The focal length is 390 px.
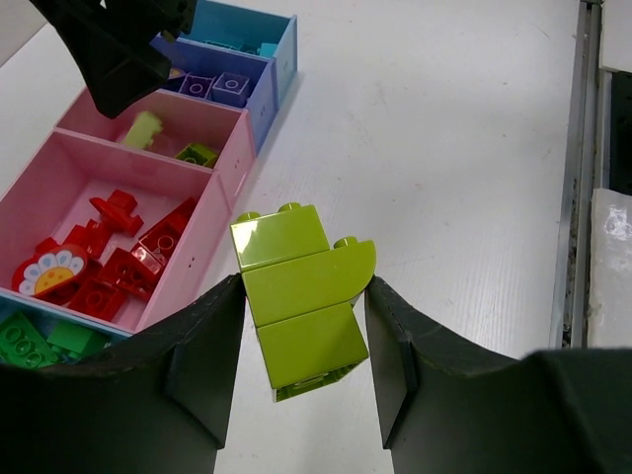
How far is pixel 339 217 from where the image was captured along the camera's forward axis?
404mm

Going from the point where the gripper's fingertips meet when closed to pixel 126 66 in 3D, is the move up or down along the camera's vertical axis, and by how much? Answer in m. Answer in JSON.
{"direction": "up", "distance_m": 0.132}

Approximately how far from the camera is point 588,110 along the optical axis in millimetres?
485

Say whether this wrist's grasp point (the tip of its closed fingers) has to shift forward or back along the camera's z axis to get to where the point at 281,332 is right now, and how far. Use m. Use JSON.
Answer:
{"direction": "back", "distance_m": 0.029}

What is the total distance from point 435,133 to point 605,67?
0.269m

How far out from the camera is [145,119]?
408 millimetres

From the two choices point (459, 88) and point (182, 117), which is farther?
point (459, 88)

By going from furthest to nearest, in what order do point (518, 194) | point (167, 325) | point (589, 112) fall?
point (589, 112) → point (518, 194) → point (167, 325)

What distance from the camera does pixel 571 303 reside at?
0.375m

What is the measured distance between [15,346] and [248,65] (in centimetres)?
33.9

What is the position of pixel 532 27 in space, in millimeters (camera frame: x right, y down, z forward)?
(310, -311, 553)

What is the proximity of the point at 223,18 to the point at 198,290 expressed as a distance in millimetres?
320

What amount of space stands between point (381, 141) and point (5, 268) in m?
0.393

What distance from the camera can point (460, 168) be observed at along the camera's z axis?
0.438 meters

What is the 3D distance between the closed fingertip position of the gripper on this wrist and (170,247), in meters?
0.221

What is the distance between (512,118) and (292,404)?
1.374 ft

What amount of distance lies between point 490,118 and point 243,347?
39.4 centimetres

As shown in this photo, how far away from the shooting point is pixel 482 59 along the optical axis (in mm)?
519

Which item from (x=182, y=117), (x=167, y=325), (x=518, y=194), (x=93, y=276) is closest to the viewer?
(x=167, y=325)

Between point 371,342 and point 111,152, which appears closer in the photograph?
point 371,342

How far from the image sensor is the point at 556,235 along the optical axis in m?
0.405

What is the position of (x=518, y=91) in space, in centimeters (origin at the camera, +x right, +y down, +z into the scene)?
(25.9, -19.5, 49.5)

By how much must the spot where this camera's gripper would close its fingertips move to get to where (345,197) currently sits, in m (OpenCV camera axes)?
(0.034, -0.064, 0.266)

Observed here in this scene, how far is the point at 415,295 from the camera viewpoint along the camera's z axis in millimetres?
370

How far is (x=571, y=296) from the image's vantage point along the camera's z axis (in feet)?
1.239

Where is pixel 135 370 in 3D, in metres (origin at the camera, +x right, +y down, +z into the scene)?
(-0.030, 0.021, 0.062)

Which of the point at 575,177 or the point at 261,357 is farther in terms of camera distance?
the point at 575,177
